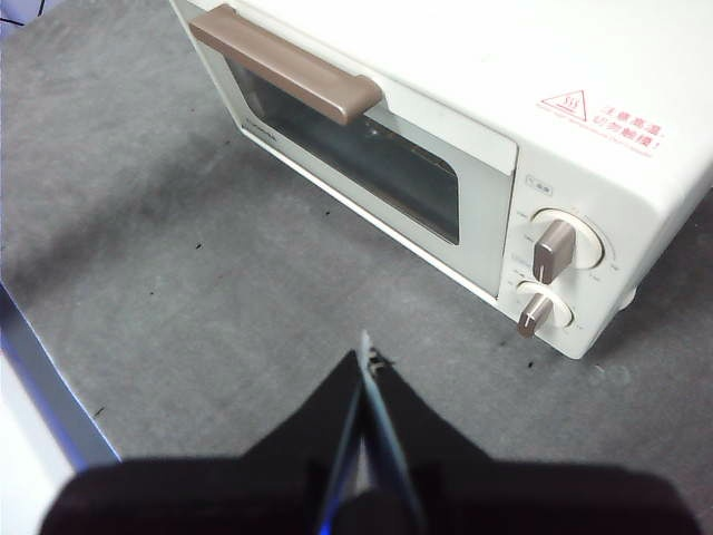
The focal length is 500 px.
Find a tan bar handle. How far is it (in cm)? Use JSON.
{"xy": [340, 95], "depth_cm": 25.7}
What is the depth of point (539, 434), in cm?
34.1
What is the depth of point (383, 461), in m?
0.10
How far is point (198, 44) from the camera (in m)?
0.40
